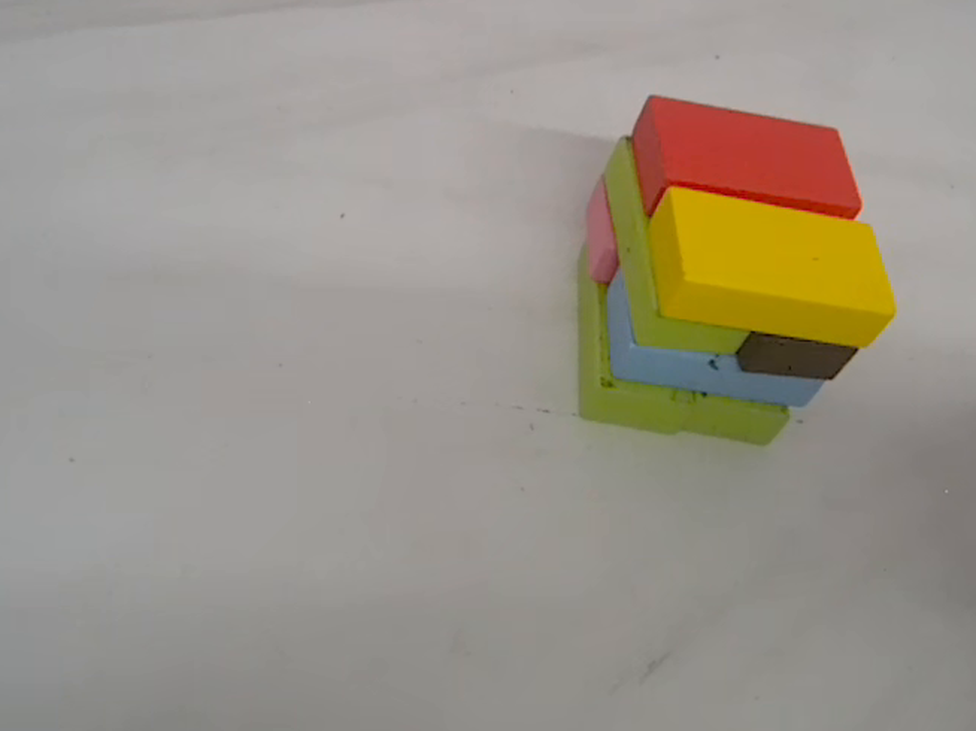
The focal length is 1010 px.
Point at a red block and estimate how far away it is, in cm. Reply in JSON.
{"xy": [700, 145], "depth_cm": 27.4}
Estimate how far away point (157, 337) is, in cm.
26.8
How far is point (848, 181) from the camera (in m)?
0.284
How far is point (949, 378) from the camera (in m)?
0.343
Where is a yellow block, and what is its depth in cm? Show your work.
Position in the image: (769, 270)
Edge pixels: (649, 247), (889, 285)
Apparent span = √((889 − 649)² + (285 − 247)²) = 243 px
True span ≈ 6.5 cm
Depth = focal length × true span ÷ apparent span = 1010 × 6.5 ÷ 243 = 27.0 cm
